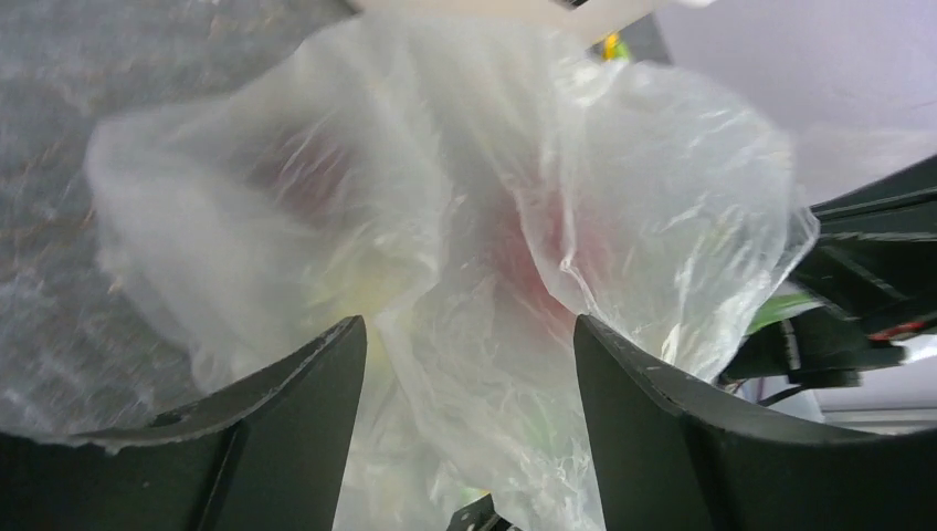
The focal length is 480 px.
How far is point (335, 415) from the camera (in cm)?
11.6
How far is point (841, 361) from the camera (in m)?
0.405
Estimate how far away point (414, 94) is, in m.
0.195
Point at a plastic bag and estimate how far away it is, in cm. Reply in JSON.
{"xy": [456, 183], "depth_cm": 19.4}
